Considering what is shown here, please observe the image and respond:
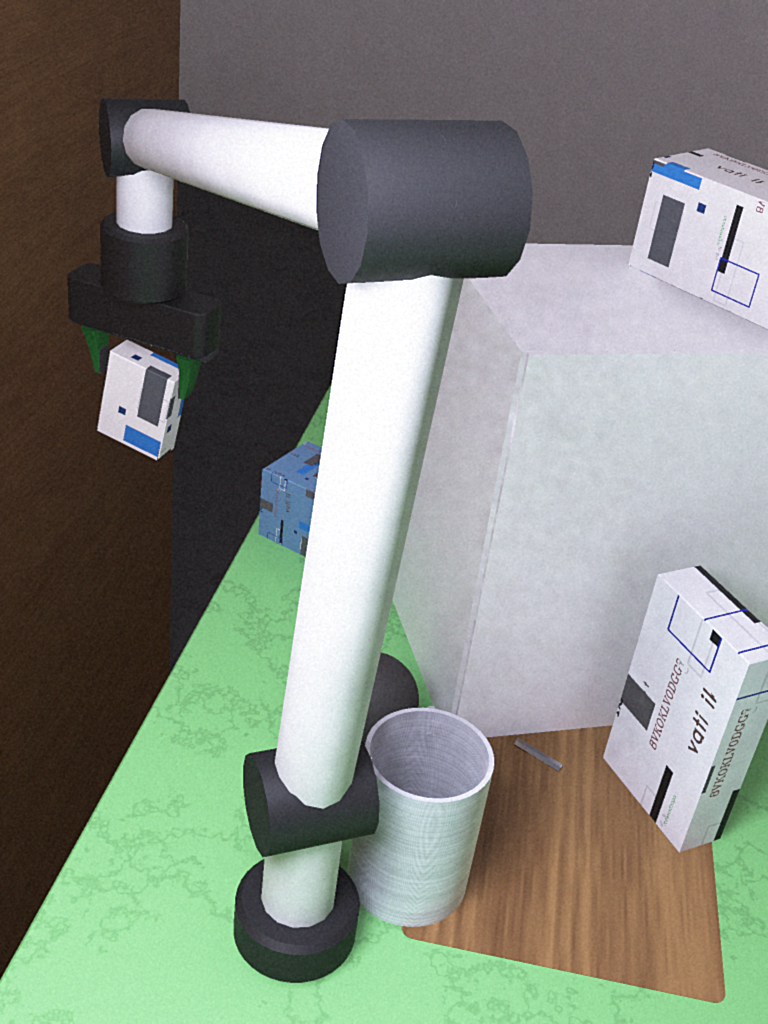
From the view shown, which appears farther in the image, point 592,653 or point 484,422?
point 592,653

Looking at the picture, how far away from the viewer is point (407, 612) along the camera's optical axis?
997 millimetres

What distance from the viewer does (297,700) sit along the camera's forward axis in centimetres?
60.5

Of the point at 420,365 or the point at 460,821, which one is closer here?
the point at 420,365

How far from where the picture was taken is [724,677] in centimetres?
76.5

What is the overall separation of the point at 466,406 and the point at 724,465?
181mm

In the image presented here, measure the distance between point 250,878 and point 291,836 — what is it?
105 mm

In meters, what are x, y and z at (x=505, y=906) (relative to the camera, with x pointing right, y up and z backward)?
(0.080, -0.260, -0.783)

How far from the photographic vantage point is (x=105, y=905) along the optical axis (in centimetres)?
75.0

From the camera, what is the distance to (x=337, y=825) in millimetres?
659

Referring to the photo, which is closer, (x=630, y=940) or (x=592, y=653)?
(x=630, y=940)

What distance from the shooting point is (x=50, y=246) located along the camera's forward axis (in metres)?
1.274

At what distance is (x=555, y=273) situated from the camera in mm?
842

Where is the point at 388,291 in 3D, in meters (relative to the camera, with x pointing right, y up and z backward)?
(0.002, 0.083, -0.446)

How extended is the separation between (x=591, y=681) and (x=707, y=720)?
0.432 feet

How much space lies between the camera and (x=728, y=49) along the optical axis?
301.7 centimetres

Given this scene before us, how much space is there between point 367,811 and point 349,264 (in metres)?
0.345
